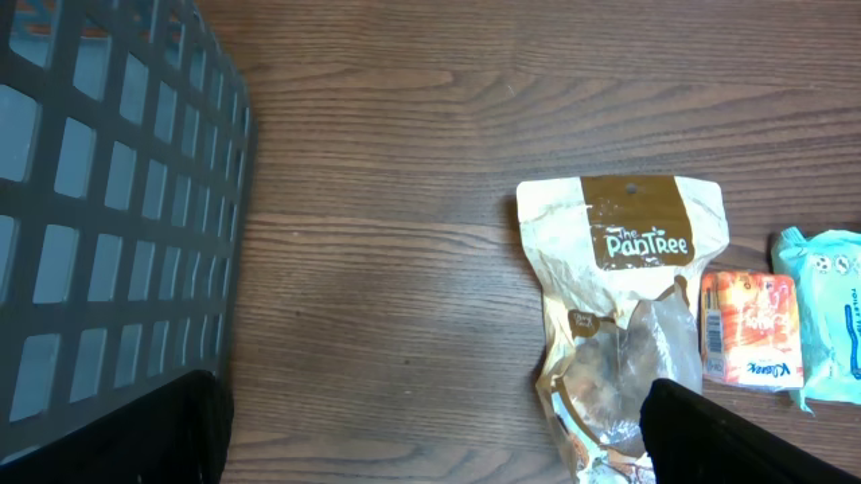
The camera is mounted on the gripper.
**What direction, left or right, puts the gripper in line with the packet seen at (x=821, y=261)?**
right

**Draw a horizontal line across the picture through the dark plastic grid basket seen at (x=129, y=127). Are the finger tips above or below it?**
below

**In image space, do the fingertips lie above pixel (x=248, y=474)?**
yes

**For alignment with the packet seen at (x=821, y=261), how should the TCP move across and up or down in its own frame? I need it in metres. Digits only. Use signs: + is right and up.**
0.268, -0.070

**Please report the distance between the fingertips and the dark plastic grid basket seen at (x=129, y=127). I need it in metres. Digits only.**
0.167

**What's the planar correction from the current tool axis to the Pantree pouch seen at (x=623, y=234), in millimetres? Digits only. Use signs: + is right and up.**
123, -46

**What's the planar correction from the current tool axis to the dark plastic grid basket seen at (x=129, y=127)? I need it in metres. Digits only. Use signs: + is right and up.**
-0.122, 0.037

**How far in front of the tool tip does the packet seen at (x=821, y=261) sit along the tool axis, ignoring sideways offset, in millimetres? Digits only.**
192

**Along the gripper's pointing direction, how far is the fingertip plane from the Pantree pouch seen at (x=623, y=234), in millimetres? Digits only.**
184

